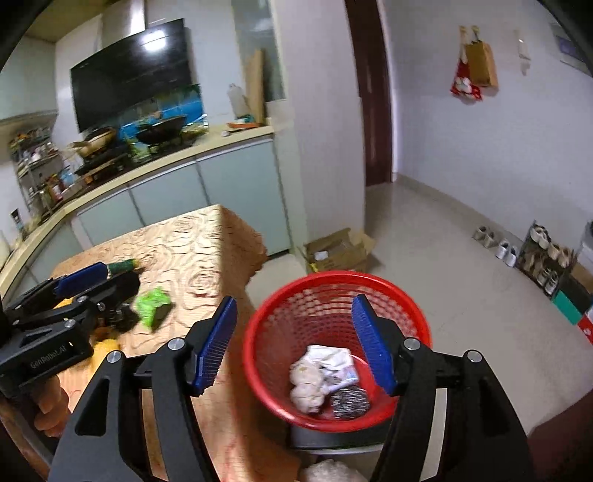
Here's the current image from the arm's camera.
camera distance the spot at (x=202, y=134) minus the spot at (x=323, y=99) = 21.5 inches
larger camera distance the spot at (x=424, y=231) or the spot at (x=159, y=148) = the spot at (x=424, y=231)
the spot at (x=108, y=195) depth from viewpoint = 32.1 inches
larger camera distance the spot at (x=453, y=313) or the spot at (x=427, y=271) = the spot at (x=427, y=271)
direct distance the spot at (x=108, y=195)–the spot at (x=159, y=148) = 16.2 inches
